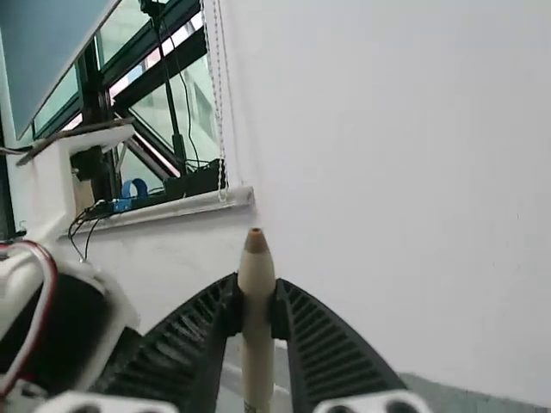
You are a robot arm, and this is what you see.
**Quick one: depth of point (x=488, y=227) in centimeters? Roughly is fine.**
I'd say 38 cm.

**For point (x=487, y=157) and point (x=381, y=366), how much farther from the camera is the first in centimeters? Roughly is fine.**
Roughly 29 cm.

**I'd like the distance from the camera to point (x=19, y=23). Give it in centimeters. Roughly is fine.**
It's about 150 cm away.

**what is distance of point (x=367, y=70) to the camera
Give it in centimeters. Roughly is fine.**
Close to 47 cm.

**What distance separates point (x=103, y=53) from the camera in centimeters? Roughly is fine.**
131 cm from the camera.

